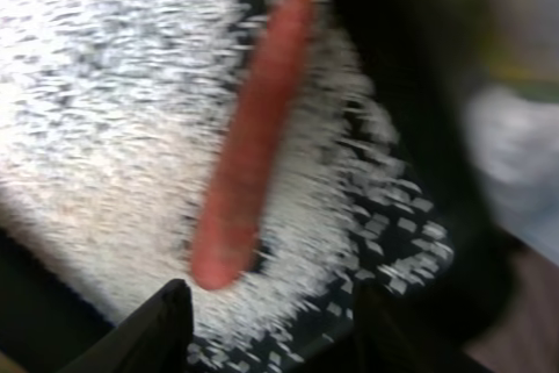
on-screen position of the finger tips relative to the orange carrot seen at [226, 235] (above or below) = Below
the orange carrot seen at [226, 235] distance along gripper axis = 5.1 centimeters
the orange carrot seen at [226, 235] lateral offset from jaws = Left 1.6 centimeters
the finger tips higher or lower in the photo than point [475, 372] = Higher
